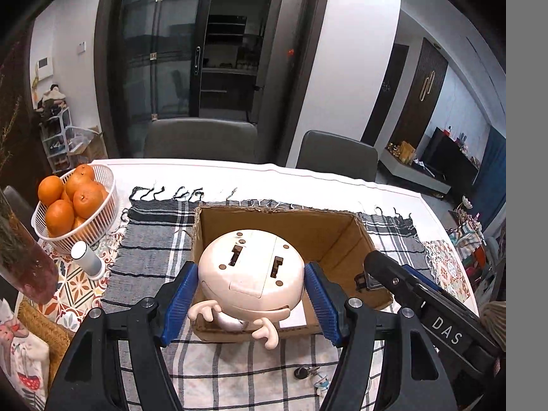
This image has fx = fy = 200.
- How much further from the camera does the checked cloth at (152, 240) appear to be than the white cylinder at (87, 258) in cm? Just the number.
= 11.4
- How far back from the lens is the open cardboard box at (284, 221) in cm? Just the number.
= 26.6
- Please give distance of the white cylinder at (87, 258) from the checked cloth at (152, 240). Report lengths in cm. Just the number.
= 14.3
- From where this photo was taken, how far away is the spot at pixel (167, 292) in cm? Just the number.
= 8.4
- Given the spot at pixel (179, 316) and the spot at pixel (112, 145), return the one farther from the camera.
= spot at pixel (112, 145)
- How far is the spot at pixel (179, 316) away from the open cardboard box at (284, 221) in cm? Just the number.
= 20.6
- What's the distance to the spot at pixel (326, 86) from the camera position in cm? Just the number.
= 106.8
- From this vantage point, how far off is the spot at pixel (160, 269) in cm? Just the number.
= 32.0
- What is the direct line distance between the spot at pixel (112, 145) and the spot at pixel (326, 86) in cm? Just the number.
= 178.4
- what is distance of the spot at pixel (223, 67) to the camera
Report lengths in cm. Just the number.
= 254.5
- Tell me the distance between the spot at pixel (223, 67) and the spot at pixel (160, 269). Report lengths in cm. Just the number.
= 340.8
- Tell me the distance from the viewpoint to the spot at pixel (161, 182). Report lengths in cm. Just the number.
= 48.4
